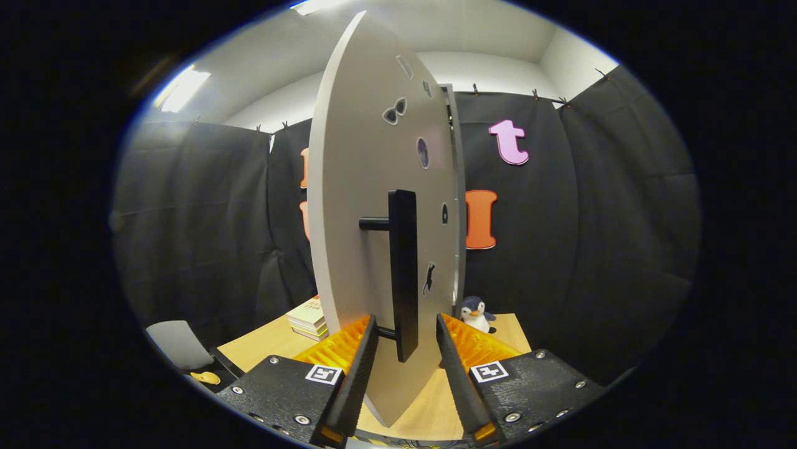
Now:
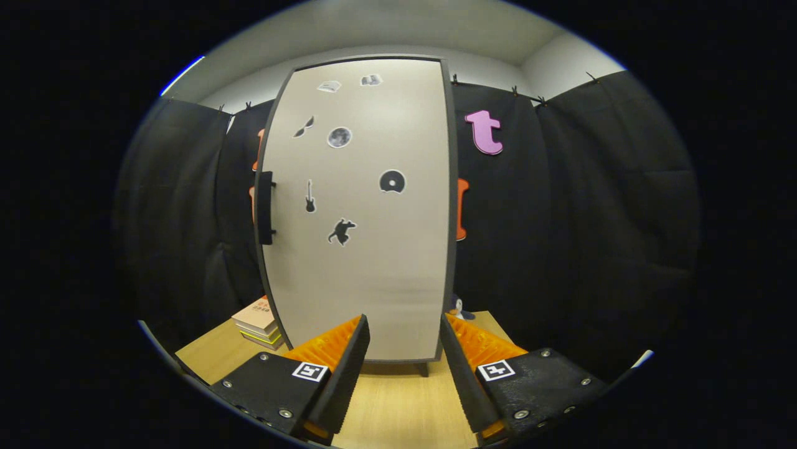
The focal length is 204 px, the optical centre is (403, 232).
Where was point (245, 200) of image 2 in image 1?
[296, 213]
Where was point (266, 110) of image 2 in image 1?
[305, 129]
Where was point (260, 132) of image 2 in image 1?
[303, 151]
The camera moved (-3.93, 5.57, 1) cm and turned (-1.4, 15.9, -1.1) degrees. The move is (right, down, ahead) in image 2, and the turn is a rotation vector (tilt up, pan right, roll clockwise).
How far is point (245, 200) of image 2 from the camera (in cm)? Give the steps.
In image 1: (296, 213)
Lens distortion: too large to triangulate
Depth by eye ~ 79.9 cm
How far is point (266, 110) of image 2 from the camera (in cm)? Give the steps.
In image 1: (305, 129)
Lens distortion: too large to triangulate
Depth by eye ~ 72.8 cm
